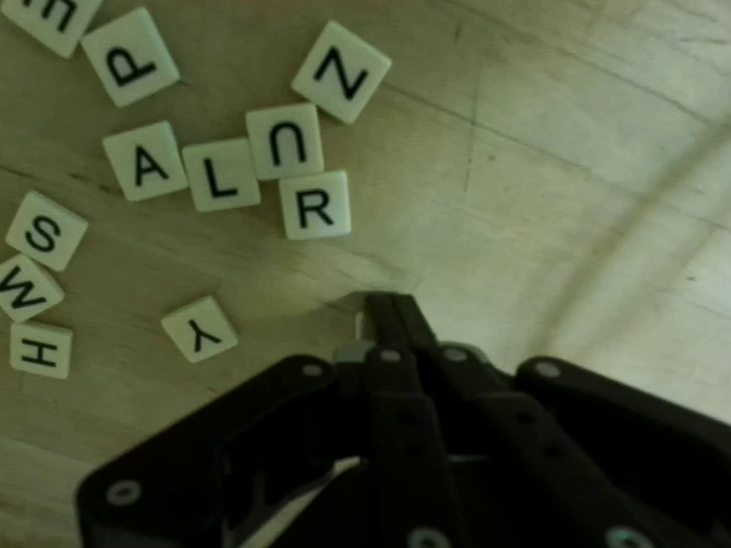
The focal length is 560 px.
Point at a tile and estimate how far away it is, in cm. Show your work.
Location: (344, 69)
Opposite edges: (319, 106), (362, 40)
Apparent size = sqrt((362 - 319)^2 + (106 - 40)^2) = 79 px
Actual size: about 1.9 cm
Depth = focal length * actual size / apparent size = 560 * 1.9 / 79 = 13.5 cm
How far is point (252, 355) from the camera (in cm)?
18.5
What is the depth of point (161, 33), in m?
0.141
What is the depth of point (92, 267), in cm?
17.2
